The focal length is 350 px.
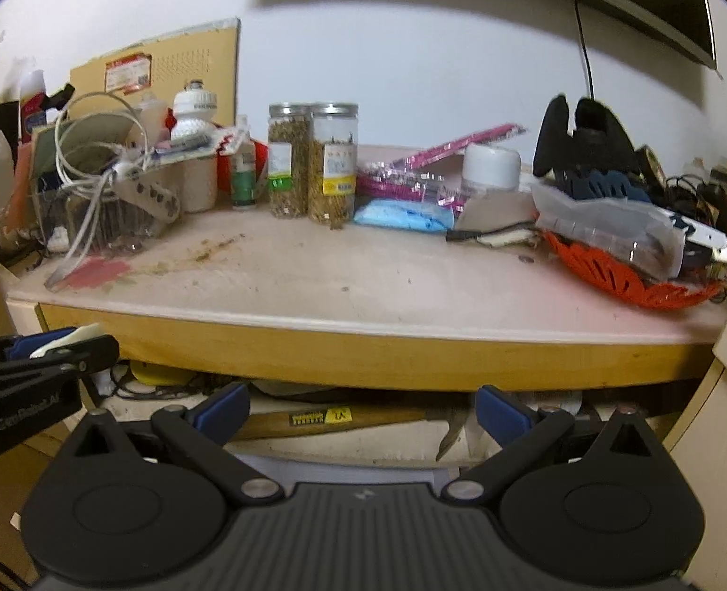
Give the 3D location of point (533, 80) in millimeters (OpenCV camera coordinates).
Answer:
(295, -374, 471)

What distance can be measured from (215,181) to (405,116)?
1.045 feet

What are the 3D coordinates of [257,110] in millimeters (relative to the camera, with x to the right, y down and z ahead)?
(-180, -317, 522)

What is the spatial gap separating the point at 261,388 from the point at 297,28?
55.5 centimetres

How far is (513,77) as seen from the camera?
18.62 inches

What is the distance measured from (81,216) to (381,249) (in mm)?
338

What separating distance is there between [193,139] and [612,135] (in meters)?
0.467

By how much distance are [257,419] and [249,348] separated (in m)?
0.128

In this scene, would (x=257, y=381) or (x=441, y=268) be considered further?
(x=257, y=381)

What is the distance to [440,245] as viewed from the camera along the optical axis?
1.213 ft

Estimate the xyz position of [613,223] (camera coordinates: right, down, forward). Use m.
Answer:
(0.208, -0.061, 0.233)

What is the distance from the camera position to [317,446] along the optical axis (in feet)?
1.083

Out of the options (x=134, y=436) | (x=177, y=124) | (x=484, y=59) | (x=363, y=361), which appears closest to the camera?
(x=134, y=436)

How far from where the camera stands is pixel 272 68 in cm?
48.6

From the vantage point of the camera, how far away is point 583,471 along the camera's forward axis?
0.173 feet

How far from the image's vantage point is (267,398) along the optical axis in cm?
38.2

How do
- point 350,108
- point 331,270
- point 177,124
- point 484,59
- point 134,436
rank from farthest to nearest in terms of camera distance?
point 484,59, point 177,124, point 350,108, point 331,270, point 134,436

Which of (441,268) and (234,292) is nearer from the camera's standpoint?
(234,292)

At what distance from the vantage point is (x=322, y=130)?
0.372m

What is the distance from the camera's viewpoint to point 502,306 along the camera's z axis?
10.16 inches

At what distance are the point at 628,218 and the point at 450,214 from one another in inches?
8.94

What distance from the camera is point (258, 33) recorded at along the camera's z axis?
45.4 centimetres
